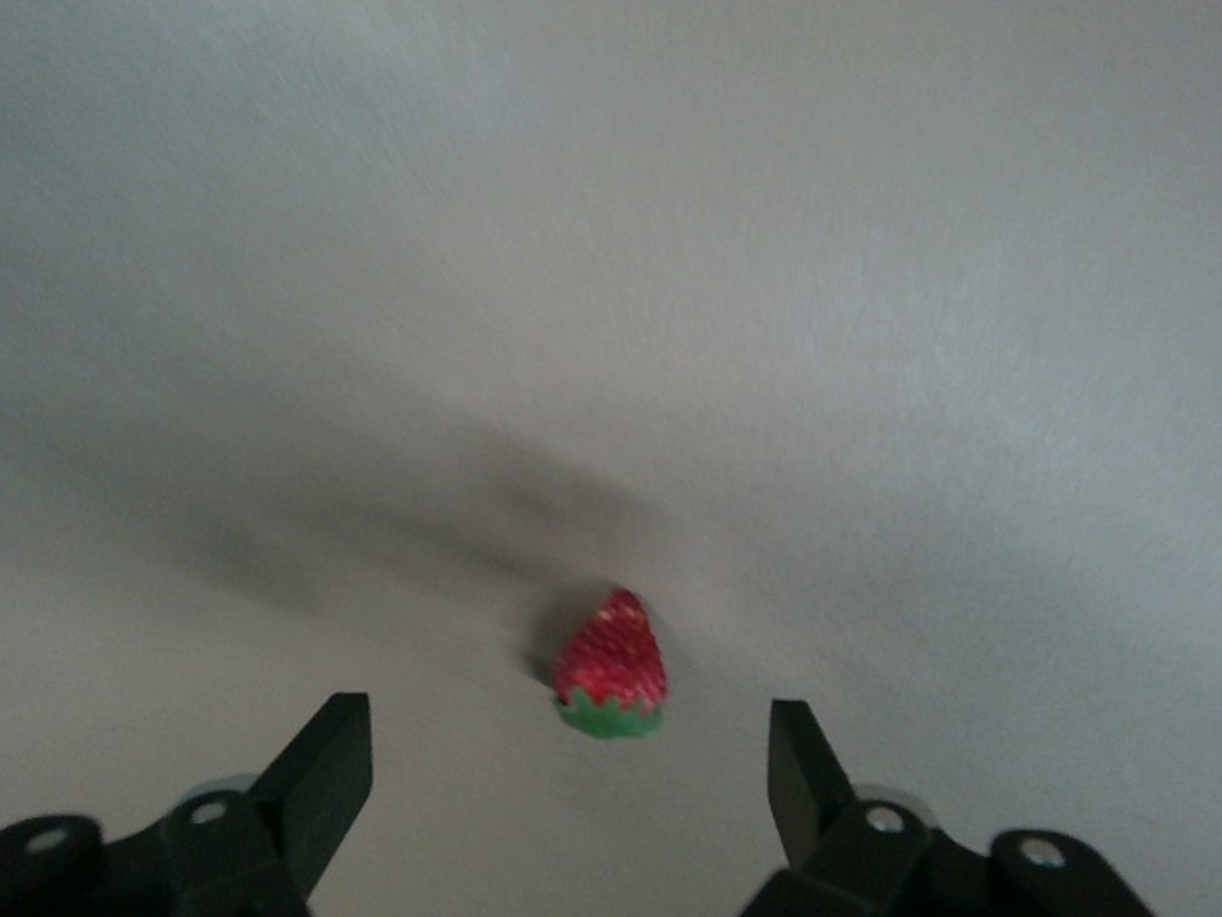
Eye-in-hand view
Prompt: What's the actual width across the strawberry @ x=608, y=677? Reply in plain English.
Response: Around 0.027 meters, I'd say.

